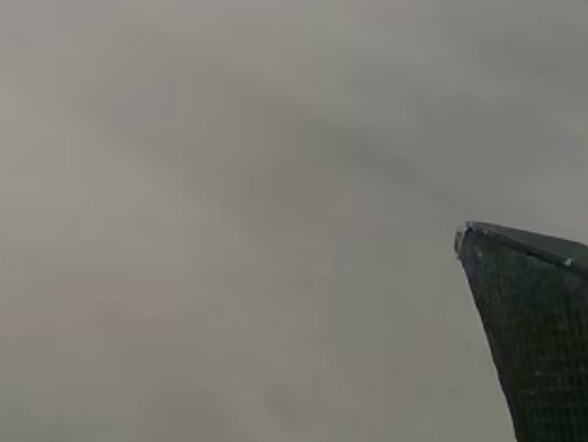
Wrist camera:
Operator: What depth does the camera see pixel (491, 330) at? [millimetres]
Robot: 101
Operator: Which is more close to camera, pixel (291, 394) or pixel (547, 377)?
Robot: pixel (547, 377)
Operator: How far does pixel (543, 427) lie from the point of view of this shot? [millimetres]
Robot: 88
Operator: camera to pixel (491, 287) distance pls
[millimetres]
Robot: 100
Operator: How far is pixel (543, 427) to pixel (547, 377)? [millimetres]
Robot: 6
